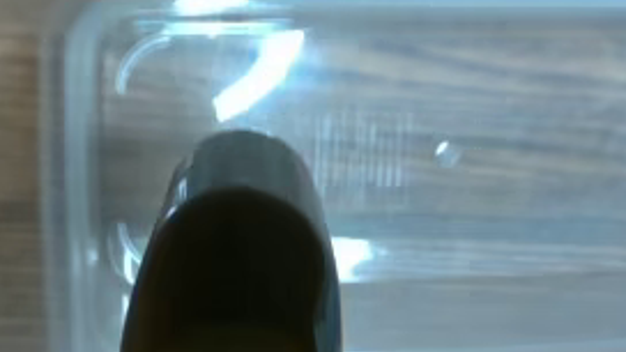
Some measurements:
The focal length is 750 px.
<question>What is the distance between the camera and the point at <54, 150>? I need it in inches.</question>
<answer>It's 11.6 inches away.</answer>
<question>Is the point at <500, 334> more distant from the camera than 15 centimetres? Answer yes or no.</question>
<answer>yes</answer>
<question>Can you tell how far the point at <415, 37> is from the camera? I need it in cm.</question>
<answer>The depth is 32.4 centimetres.</answer>
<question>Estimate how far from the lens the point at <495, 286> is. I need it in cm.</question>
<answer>Estimated at 35.5 centimetres.</answer>
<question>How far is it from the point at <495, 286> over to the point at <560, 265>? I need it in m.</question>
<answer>About 0.032 metres.</answer>
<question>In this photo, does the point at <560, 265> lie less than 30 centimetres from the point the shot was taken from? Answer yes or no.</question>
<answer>no</answer>
